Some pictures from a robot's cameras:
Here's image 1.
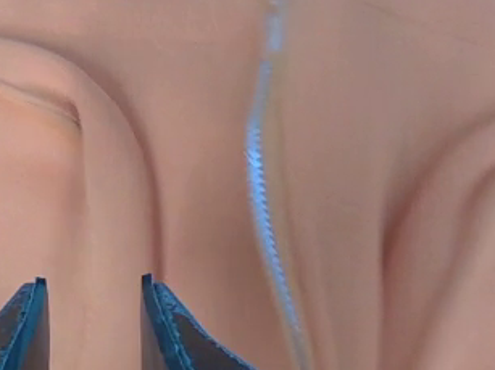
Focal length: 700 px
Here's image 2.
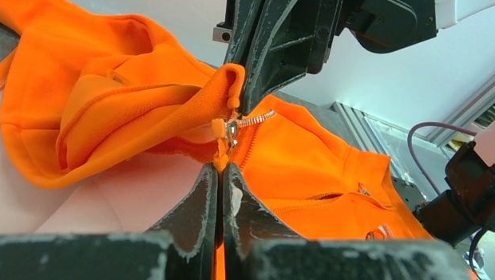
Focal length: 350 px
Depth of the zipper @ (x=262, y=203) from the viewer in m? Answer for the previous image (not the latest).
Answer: 0.197 m.
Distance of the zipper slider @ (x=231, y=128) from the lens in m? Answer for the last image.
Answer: 0.154 m.
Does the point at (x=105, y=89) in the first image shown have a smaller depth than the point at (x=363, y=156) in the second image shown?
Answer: Yes.
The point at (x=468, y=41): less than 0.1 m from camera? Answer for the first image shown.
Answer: No.
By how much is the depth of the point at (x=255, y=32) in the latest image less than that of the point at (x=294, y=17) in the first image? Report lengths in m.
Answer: 0.031 m.
